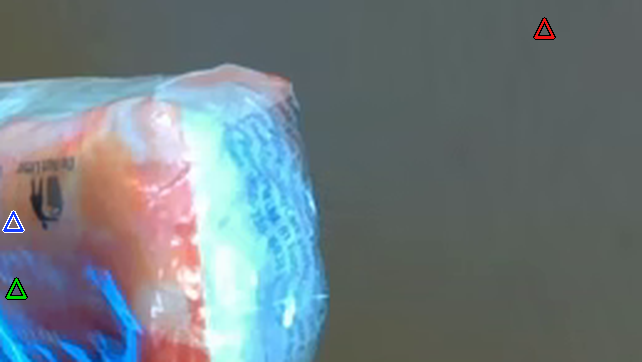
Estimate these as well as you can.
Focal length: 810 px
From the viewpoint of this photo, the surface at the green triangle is 3.0 in away.
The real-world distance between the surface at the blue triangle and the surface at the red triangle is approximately 5.9 in.
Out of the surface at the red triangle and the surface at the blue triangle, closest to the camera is the surface at the blue triangle.
